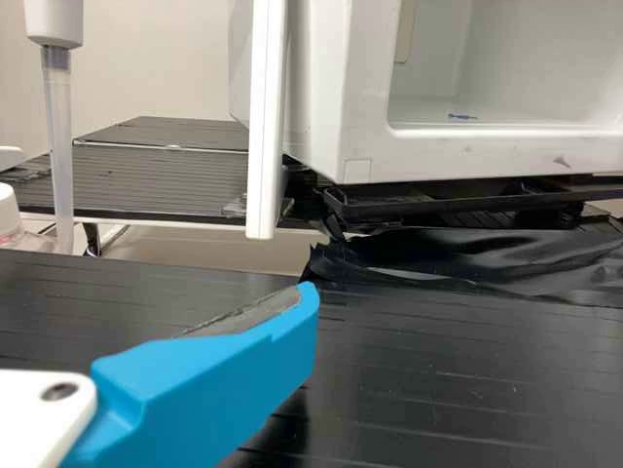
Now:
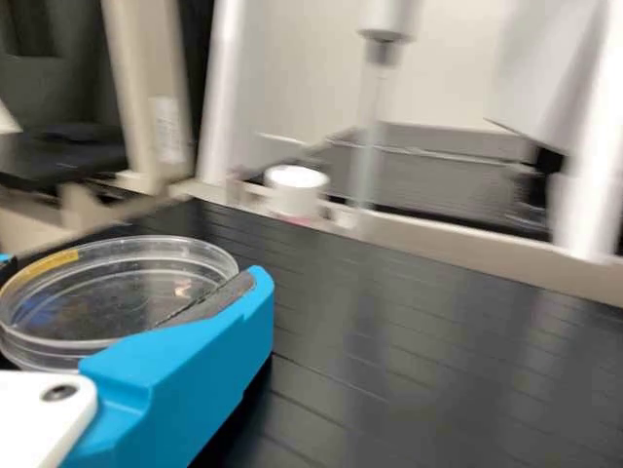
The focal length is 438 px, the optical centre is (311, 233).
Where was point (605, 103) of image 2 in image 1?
[258, 105]
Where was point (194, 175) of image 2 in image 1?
out of view
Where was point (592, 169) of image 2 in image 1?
[257, 162]
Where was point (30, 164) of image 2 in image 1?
out of view
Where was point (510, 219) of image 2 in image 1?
[227, 210]
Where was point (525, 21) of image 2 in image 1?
[234, 21]
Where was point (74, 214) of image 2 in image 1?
out of view
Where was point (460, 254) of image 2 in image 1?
[185, 248]
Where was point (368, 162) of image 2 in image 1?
[63, 170]
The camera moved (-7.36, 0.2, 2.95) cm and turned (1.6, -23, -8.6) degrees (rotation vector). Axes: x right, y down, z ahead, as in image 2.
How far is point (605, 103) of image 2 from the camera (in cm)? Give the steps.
Match in image 1: (258, 105)
Lens distortion: small
Without the rotation = (258, 105) rotated by (-1.6, 23, 8.6) degrees = (457, 120)
Shift in x = 457 - 605 = -148 px
Pixels from centre = 457 - 311 = 146 px
Depth = (focal length × move right - pixels from centre × move ahead) / shift = (438 × (-7.36) - 146 × 2.95) / (-148) = (-3223.68 - 430.7) / (-148) = -3654.38 / (-148) = 24.7 cm
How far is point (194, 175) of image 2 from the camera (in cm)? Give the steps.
Match in image 1: out of view, so can't triangulate
Estimated depth ≈ 46.2 cm
